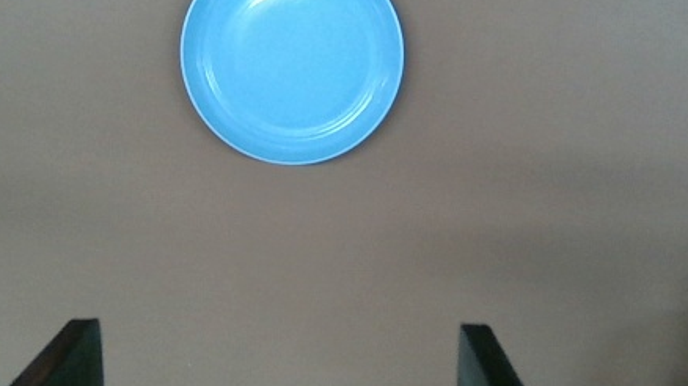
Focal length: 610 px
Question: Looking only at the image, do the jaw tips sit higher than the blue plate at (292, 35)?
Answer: No.

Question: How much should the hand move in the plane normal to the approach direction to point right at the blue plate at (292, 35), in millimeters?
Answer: 15 mm to the left / 88 mm up.

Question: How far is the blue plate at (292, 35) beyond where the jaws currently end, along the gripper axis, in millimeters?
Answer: About 404 mm.

